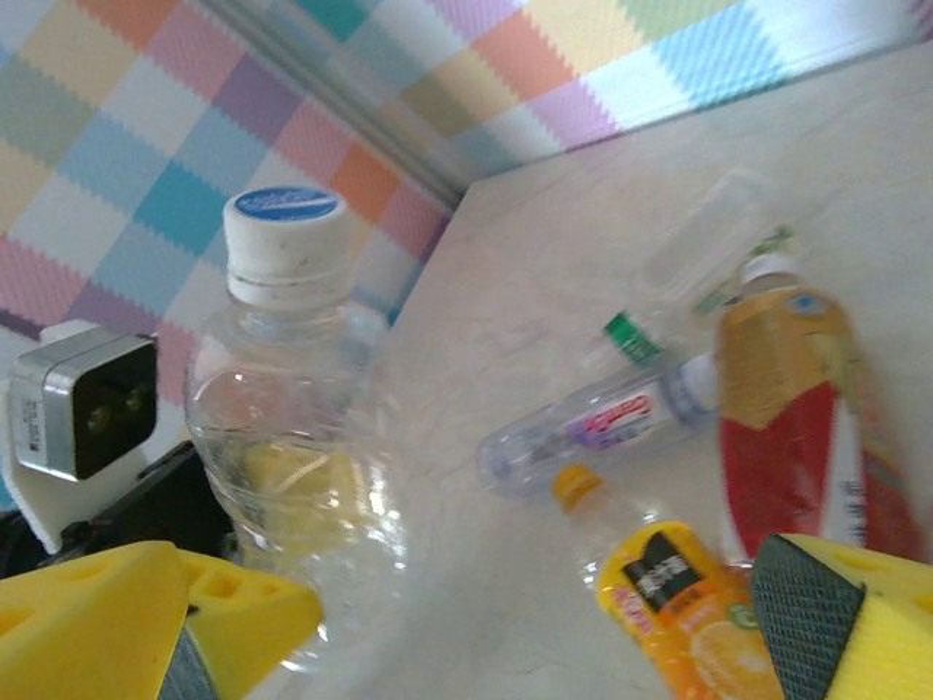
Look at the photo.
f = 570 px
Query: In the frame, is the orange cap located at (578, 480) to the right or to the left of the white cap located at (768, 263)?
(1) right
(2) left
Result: (2) left
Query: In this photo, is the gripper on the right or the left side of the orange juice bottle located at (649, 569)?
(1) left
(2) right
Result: (1) left
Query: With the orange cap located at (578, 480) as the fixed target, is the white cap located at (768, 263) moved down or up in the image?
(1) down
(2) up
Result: (1) down
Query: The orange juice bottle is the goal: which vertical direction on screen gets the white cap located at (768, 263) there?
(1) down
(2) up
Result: (1) down
